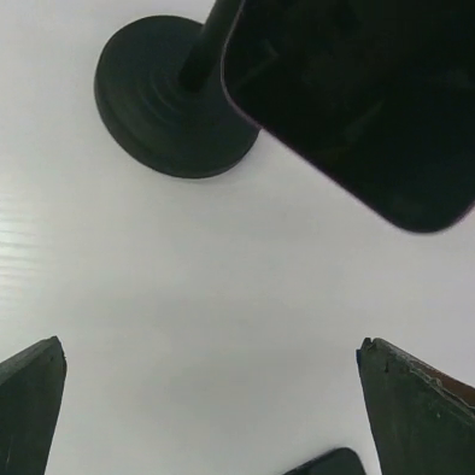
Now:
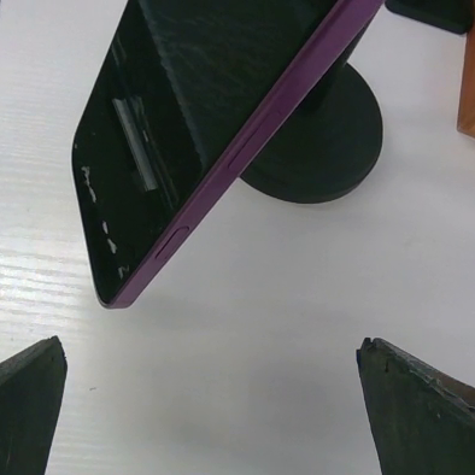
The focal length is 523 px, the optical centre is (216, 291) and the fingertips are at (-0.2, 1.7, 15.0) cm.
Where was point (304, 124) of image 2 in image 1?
[183, 101]
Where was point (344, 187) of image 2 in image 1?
[223, 165]
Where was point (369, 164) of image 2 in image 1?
[247, 145]
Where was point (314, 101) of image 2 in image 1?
[193, 82]
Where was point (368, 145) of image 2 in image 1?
[246, 127]
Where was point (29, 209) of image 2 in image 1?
out of view
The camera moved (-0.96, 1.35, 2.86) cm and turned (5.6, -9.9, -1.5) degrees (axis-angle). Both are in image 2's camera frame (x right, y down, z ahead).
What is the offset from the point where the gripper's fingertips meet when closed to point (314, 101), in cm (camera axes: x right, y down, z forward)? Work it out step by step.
Same point in image 1: (193, 82)
Lens distortion: small
Corrected for the turn = (193, 82) rotated by (-5.6, 9.9, 1.5) degrees = (288, 139)
Disparity in y = 139 - 101 = 38 px
Pixels from centre = 139 - 291 = -152 px
Depth = (focal length * move down - pixels from centre * move ahead) / disparity = (523 * 1.35 - (-152) * 2.86) / 38 = (706.05 - (-434.72)) / 38 = 1140.77 / 38 = 30.0 cm
Right of the camera = (x - centre x) * depth / focal length = (314 - 216) * 30.0 / 523 = 5.6 cm
Down from the camera = (y - centre y) * depth / focal length = (101 - 291) * 30.0 / 523 = -10.9 cm
Offset = (right, down, depth) - fingertips = (5.6, -10.9, 30.0) - (-0.2, 1.7, 15.0) = (5.8, -12.6, 15.0) cm
Would closing now pinch that exact spot? no
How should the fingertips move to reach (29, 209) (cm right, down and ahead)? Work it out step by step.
Same point in image 1: out of view, so can't triangulate
Estimated depth ≈ 27.2 cm
Right of the camera = (x - centre x) * depth / focal length = (29 - 216) * 27.2 / 523 = -9.7 cm
Down from the camera = (y - centre y) * depth / focal length = (209 - 291) * 27.2 / 523 = -4.3 cm
Offset = (right, down, depth) - fingertips = (-9.7, -4.3, 27.2) - (-0.2, 1.7, 15.0) = (-9.5, -6.0, 12.2) cm
Would closing now pinch that exact spot? no
